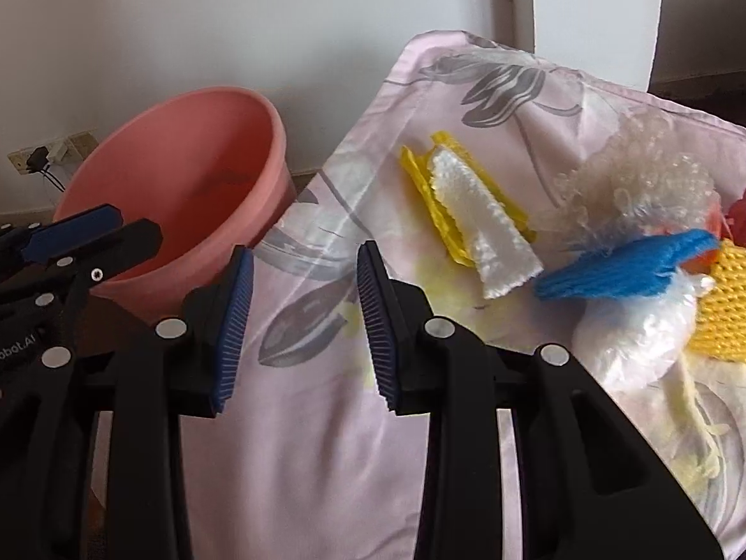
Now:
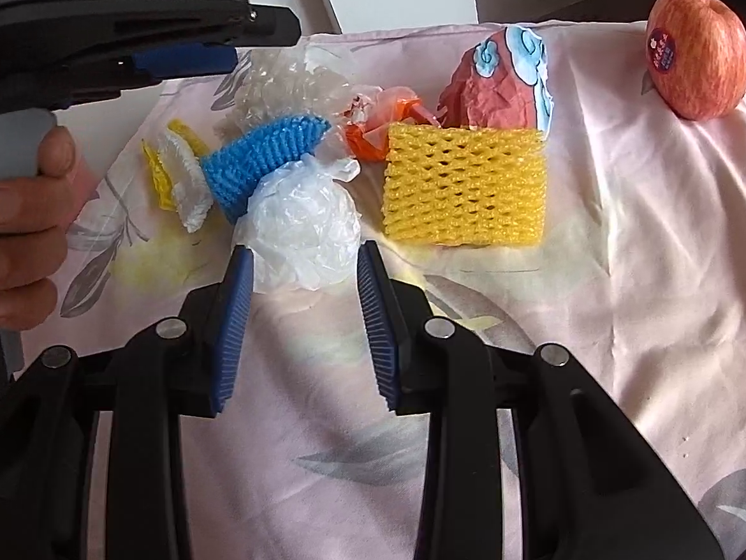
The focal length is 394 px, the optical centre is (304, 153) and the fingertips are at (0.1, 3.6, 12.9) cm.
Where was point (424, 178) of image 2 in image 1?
[729, 298]
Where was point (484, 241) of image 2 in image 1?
[739, 359]
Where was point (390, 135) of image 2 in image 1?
[722, 252]
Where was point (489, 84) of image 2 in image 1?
out of view
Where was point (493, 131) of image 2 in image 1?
out of view
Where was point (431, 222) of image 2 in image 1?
[720, 338]
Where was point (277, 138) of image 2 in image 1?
[674, 248]
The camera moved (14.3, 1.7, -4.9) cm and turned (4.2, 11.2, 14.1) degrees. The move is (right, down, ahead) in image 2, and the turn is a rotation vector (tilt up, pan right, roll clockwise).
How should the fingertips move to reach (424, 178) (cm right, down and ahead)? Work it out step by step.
Same point in image 1: (729, 298)
Lens distortion: too large to triangulate
Estimated depth ~ 17.7 cm
Right of the camera ~ 5.6 cm
Down from the camera ~ 1.2 cm
Offset = (right, down, depth) - fingertips = (5.6, 1.2, 17.7) - (0.1, 3.6, 12.9) = (5.5, -2.4, 4.8) cm
Would the fingertips close on that exact spot? no
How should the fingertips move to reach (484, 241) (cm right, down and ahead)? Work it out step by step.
Same point in image 1: (739, 359)
Lens distortion: too large to triangulate
Estimated depth ~ 16.5 cm
Right of the camera ~ 8.3 cm
Down from the camera ~ 4.1 cm
Offset = (right, down, depth) - fingertips = (8.3, 4.1, 16.5) - (0.1, 3.6, 12.9) = (8.2, 0.5, 3.6) cm
Would the fingertips close on that exact spot? no
